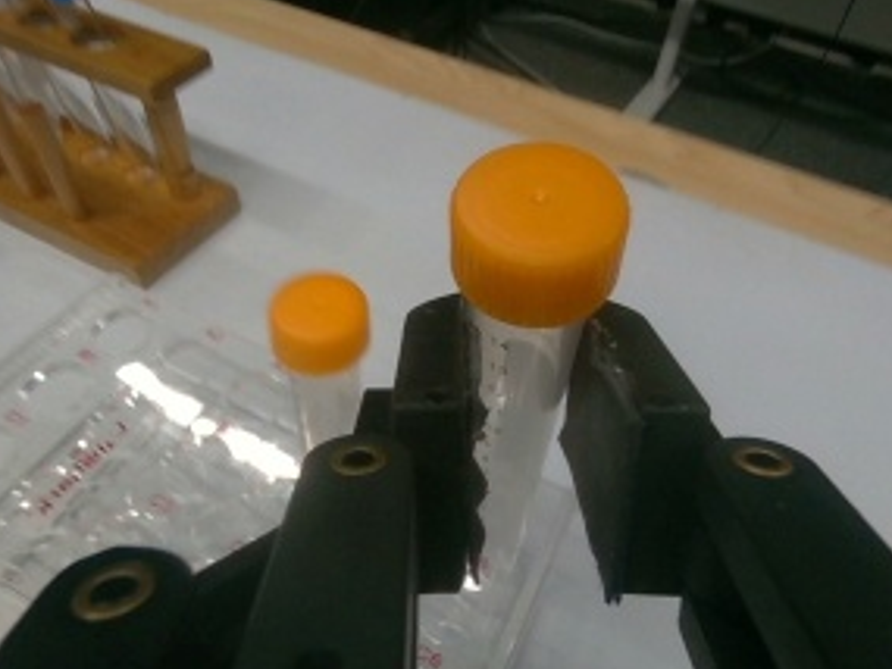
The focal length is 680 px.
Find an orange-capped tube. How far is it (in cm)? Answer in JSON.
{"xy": [317, 307], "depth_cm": 14.0}
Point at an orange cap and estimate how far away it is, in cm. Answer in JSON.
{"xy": [539, 207], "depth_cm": 7.2}
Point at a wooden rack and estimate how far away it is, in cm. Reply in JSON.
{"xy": [111, 195], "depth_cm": 32.3}
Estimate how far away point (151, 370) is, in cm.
19.0
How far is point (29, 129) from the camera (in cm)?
27.1
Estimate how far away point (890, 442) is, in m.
0.276
